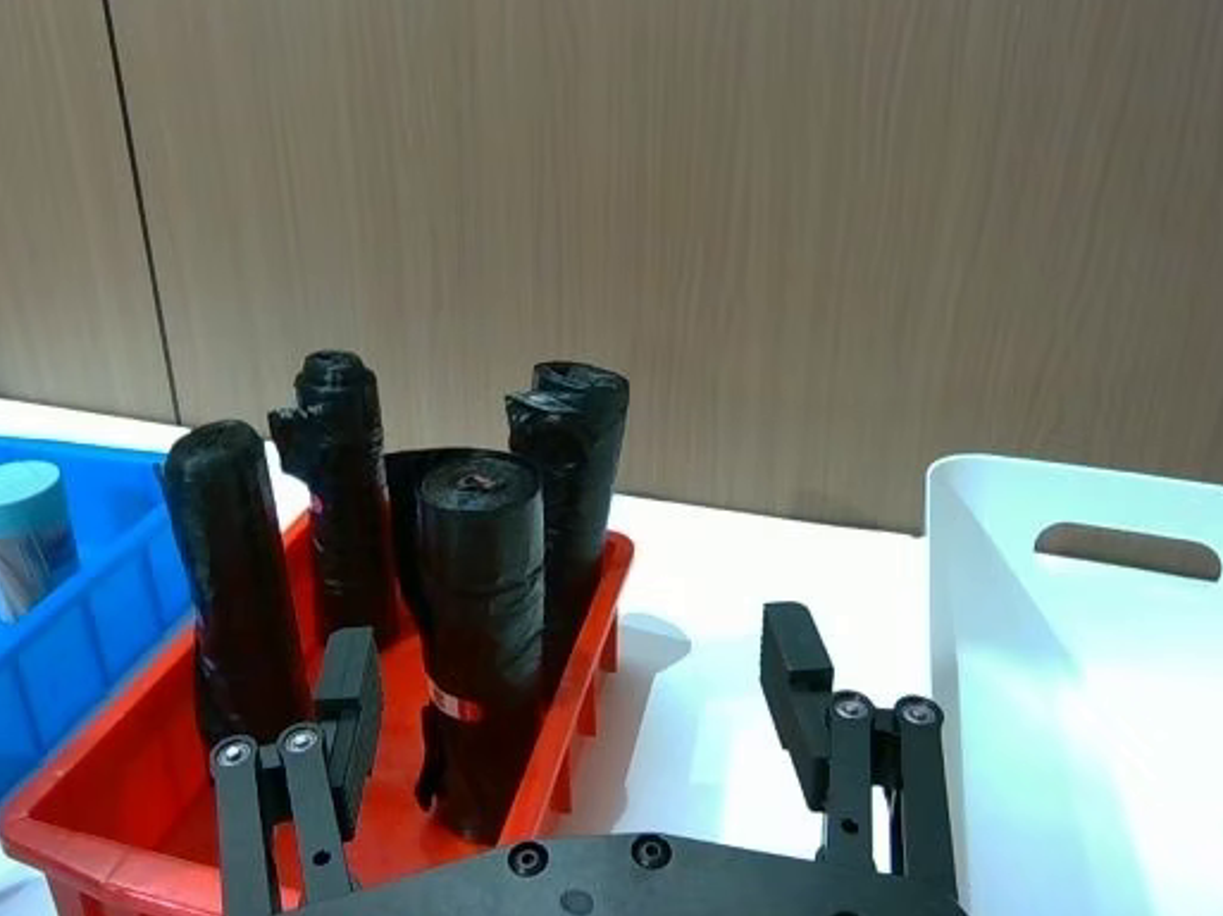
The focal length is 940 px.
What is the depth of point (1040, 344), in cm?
53.5
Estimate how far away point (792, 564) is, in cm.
57.6
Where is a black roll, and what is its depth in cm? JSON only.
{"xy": [249, 664], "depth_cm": 38.5}
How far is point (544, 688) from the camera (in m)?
0.411
